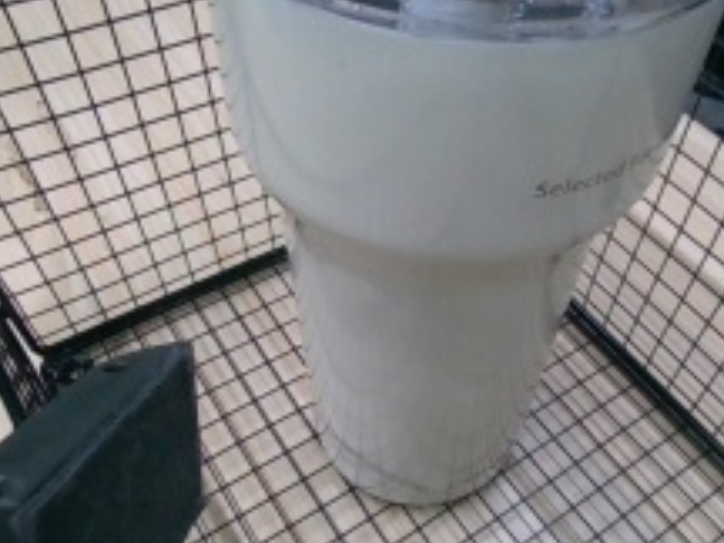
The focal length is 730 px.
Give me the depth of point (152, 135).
15.7 inches
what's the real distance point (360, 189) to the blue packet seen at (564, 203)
Not visible
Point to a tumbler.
(440, 236)
